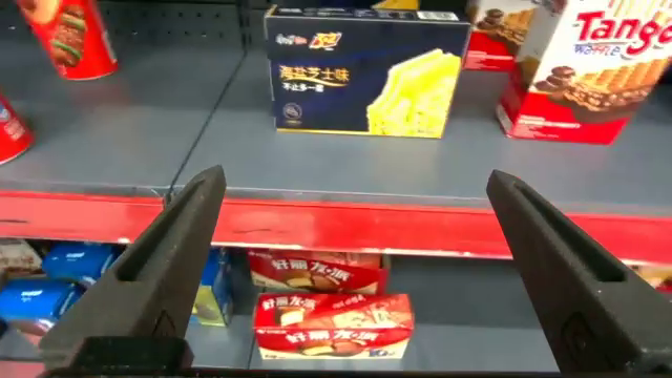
### Is the red-and-white wafer box seen at (578, 74) at a shallower depth than pixel (539, 214)?
nope

### How far back from the lens is pixel (118, 292)? No need to be exact.
7 centimetres

### the depth at pixel (544, 300)? No need to be exact.
9 centimetres

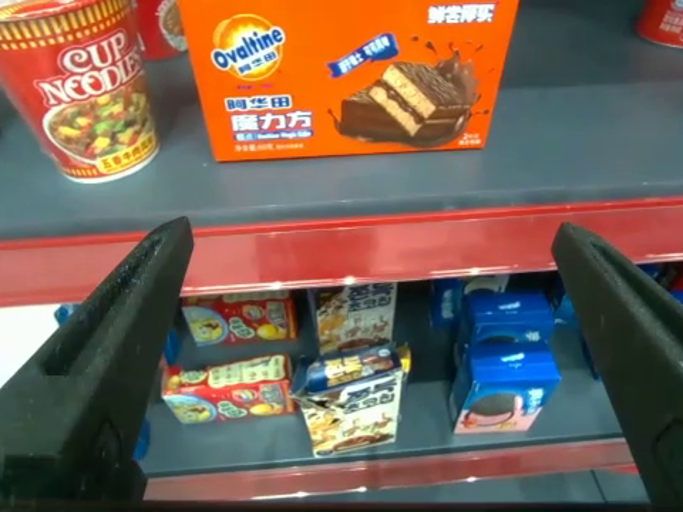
### Is the orange cardboard box seen at (350, 78) at a shallower depth than pixel (424, 329)?
yep

### How far back from the lens is pixel (198, 437)? No need to be exact.
59 centimetres

### the depth at pixel (229, 396)? No need to be exact.
56 centimetres

